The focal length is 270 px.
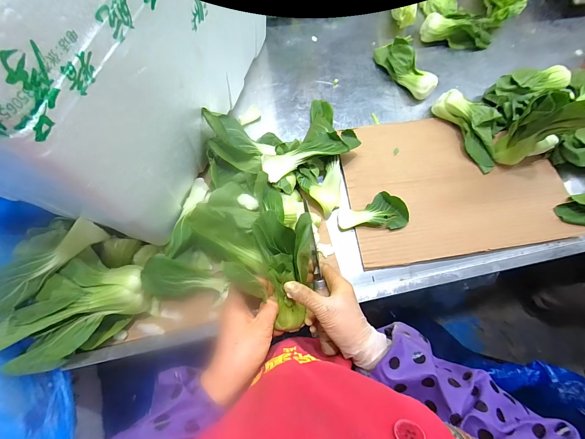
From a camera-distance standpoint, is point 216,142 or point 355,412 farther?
point 216,142

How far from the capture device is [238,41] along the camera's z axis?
1.558 ft

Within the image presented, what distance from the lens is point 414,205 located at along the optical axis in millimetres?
493

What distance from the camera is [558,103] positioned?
1.336ft

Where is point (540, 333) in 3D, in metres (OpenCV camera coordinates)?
(1.000, 0.459, 1.095)

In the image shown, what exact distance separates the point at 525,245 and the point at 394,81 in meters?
0.41

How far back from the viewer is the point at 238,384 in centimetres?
26.8

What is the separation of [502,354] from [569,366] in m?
0.26

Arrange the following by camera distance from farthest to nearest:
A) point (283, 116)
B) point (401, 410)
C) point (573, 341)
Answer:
1. point (573, 341)
2. point (283, 116)
3. point (401, 410)

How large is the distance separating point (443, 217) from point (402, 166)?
120 millimetres

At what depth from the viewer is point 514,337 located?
3.649ft

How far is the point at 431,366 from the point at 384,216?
0.840 ft

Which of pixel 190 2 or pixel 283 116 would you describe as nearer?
pixel 190 2

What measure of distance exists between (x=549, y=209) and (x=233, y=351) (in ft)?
1.93

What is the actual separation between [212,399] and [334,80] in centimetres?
59.6

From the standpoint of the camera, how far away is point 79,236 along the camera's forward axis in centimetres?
41.1

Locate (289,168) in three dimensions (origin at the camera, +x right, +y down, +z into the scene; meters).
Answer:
(-0.006, -0.086, 0.454)

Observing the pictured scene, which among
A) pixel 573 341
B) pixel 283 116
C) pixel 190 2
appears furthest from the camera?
pixel 573 341

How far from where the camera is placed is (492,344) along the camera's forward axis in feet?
3.61

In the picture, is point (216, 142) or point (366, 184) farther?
point (366, 184)

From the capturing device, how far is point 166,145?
1.150 ft

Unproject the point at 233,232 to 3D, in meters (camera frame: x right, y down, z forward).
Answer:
(-0.090, 0.020, 0.412)

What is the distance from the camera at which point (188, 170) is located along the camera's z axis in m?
0.44
